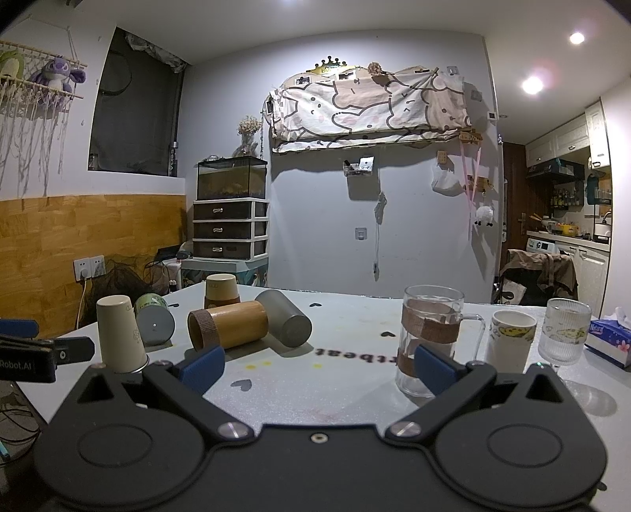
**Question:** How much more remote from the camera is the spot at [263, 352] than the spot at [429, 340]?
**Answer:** Roughly 0.14 m

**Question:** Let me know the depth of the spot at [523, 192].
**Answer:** Roughly 2.67 m

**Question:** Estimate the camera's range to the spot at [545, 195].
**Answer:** Roughly 2.58 m

